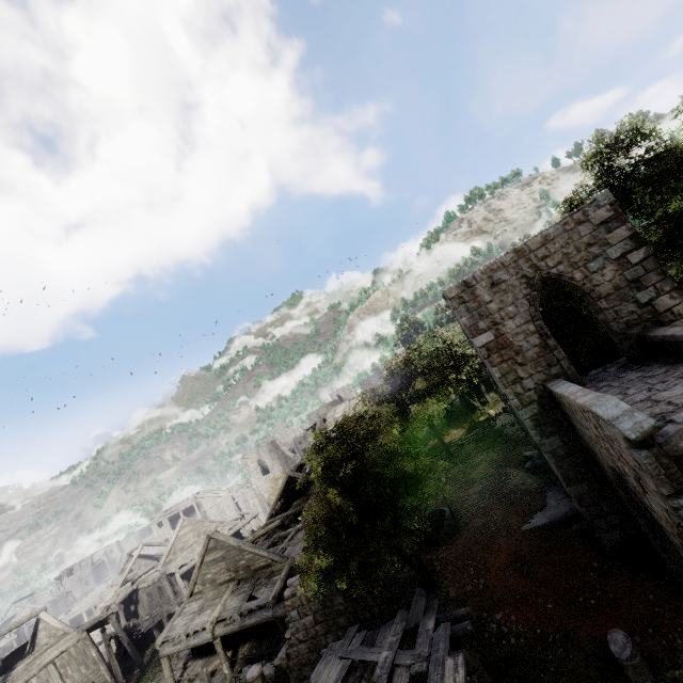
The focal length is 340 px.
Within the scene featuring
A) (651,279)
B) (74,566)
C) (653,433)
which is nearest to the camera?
(653,433)

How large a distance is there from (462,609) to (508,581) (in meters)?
3.33

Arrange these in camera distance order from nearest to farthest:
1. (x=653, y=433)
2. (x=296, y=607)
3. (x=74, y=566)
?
(x=653, y=433), (x=296, y=607), (x=74, y=566)

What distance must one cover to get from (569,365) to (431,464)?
730cm

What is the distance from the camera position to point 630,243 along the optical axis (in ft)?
35.9

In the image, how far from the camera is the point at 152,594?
34094mm

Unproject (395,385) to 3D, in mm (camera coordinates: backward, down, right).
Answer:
(-25922, 3362, 4091)

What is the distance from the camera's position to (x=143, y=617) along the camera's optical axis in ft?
102

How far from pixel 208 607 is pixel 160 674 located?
42.9 feet

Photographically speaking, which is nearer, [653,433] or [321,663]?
[653,433]

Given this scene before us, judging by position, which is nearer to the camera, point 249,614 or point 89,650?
point 249,614

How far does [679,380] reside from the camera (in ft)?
26.7

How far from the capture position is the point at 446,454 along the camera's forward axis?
2472 centimetres

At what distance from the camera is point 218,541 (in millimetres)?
20484

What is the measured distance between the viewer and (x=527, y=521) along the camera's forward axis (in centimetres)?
1424

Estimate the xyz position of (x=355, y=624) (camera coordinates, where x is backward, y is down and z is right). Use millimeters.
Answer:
(-12930, 10728, 545)

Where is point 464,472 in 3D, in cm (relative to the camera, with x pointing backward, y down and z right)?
(-2114, 809, 763)

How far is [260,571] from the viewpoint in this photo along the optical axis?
64.0 ft

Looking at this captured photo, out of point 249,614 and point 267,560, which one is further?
point 267,560

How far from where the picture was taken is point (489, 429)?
23688 millimetres

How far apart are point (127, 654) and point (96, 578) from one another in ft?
178

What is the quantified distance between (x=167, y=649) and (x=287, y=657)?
10.2 m

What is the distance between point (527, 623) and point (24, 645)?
41.1 metres
